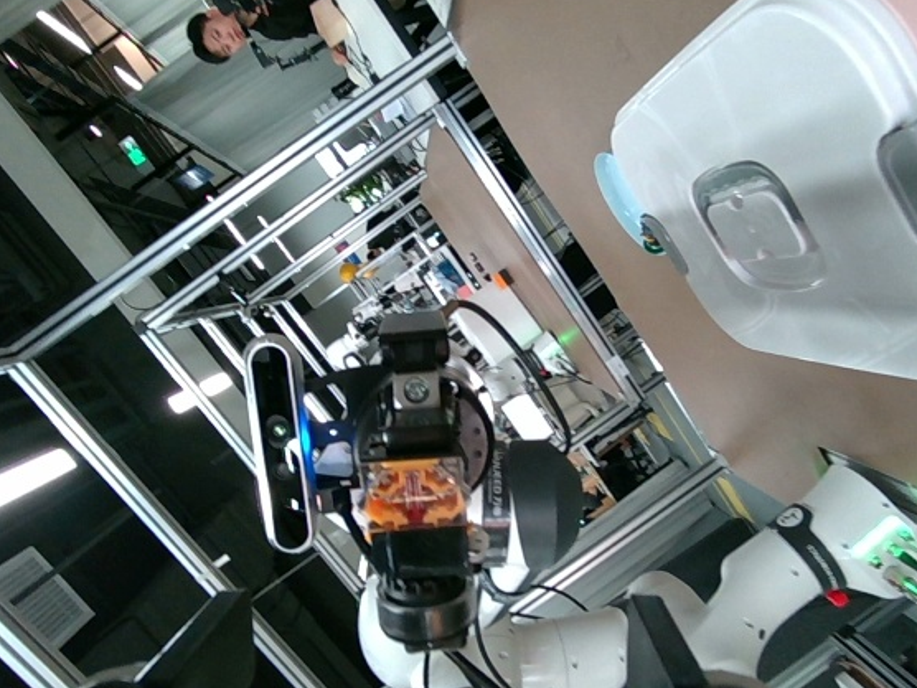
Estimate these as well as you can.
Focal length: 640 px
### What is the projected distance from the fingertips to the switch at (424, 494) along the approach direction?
4.7 centimeters.

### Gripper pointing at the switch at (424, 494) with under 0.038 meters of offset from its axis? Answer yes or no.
Yes.

